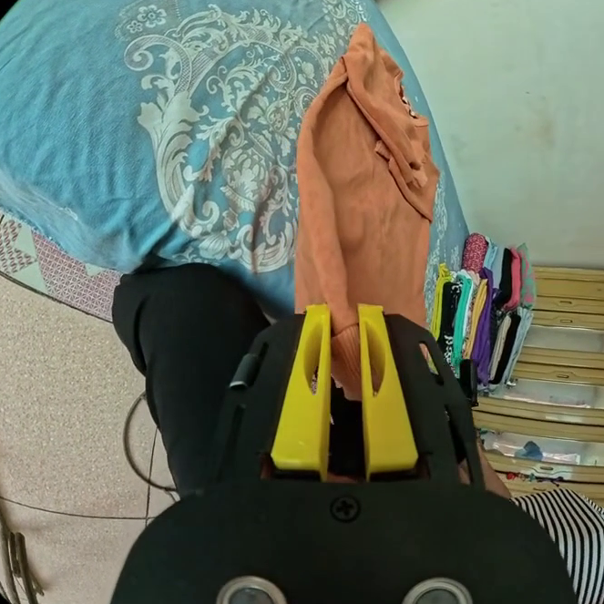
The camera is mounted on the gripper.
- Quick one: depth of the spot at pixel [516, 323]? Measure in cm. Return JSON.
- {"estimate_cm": 127.5}
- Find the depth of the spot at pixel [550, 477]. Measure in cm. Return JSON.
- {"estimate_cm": 107.8}
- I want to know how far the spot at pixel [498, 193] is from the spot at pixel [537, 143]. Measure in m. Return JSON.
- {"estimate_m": 0.501}
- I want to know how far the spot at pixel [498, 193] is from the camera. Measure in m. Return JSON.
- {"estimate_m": 1.327}
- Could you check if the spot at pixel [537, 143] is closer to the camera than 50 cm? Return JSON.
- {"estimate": false}
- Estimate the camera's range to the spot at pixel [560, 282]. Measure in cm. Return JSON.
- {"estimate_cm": 152.9}
